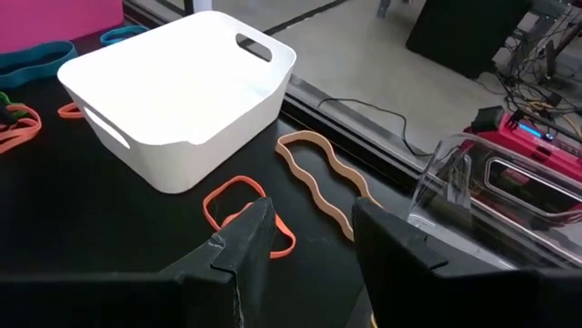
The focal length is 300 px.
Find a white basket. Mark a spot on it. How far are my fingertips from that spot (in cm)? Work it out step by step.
Where the fingertips would meet: at (318, 213), depth ≈ 10.9 cm
White basket: at (182, 82), depth ≈ 35.2 cm
Ahead = object depth - fingertip depth = 35.2 - 10.9 = 24.3 cm
Right of the fingertips ≈ -13.8 cm
Down from the fingertips ≈ -11.4 cm
Straight-line distance = √(ahead² + right² + down²) = √(24.3² + (-13.8)² + (-11.4)²) = 30.2 cm
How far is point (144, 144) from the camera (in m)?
0.21
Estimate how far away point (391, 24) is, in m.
2.61
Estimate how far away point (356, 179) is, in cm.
31.7
